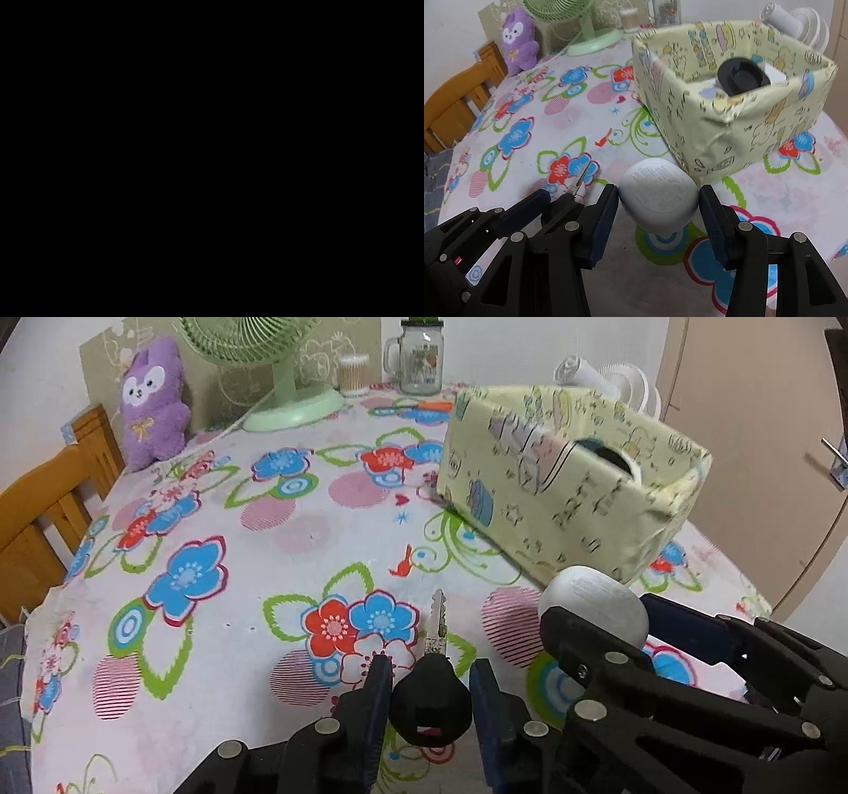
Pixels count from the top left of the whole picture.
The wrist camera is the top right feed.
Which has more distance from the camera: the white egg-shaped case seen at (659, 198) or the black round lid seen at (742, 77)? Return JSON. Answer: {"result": "black round lid"}
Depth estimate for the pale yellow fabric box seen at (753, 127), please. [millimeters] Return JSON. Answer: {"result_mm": 117}
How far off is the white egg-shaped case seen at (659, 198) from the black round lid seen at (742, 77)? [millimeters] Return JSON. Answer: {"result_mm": 167}
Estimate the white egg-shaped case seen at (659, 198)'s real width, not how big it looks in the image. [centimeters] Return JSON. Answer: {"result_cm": 5.0}
